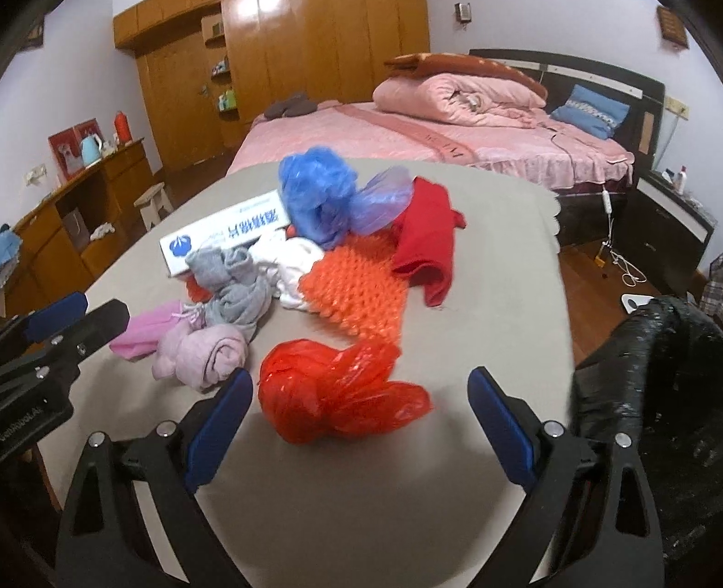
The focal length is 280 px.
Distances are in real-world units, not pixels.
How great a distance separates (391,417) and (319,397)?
0.033m

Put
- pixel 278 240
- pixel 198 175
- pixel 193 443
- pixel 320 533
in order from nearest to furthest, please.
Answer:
1. pixel 193 443
2. pixel 320 533
3. pixel 278 240
4. pixel 198 175

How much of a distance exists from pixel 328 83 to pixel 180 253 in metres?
3.255

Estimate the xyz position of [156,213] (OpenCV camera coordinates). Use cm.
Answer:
(-147.6, -58.0, 157.6)

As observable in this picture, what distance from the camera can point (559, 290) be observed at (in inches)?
8.07

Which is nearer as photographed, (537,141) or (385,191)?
(385,191)

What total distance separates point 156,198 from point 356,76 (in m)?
2.433

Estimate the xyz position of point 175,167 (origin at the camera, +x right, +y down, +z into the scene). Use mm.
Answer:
(-2512, -1723, 2934)

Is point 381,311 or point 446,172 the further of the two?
point 446,172

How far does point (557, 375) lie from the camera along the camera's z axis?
0.147m

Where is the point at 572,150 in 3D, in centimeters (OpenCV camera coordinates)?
(88.4, -60.2, 81.9)

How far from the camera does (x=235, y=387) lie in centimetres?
9.4

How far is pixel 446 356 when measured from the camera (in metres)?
0.169

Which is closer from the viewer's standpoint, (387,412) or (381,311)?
(387,412)

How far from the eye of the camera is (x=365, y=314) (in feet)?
0.562

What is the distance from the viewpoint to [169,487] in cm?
4.1

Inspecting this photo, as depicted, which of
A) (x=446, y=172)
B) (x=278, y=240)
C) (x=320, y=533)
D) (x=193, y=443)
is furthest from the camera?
(x=446, y=172)

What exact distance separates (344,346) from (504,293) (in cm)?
13.1

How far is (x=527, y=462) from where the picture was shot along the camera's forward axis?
0.189 ft

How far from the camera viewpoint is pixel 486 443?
0.410 feet

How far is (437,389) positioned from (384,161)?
1.235 ft

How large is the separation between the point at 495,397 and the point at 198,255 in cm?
17.9

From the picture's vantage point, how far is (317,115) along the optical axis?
4.538 ft
